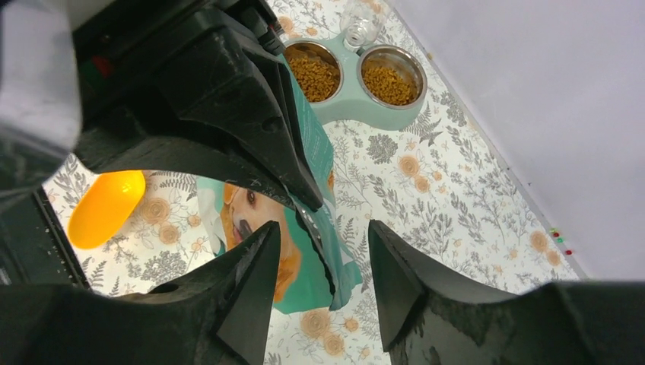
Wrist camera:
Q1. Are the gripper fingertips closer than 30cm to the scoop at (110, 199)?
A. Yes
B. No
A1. B

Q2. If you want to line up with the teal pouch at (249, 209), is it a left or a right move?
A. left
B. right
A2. A

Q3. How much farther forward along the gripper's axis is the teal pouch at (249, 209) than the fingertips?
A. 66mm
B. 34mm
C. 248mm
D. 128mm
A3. A

